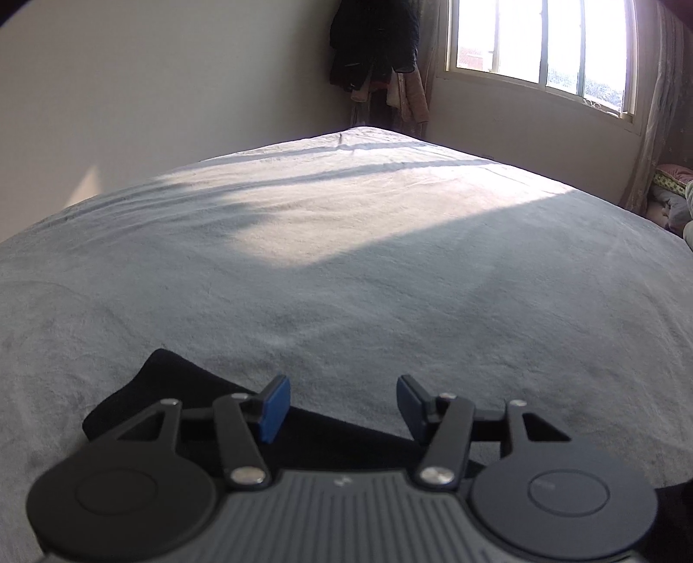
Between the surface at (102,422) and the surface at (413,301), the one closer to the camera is the surface at (102,422).
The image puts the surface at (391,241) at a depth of 376 millimeters.
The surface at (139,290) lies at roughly 273 millimeters from the camera.
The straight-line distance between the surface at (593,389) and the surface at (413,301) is 175 millimeters.
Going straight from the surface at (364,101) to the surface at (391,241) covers 1986 millimeters.
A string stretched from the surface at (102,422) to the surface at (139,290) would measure 167 millimeters.
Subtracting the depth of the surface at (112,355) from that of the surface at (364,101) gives 1672 millimeters.
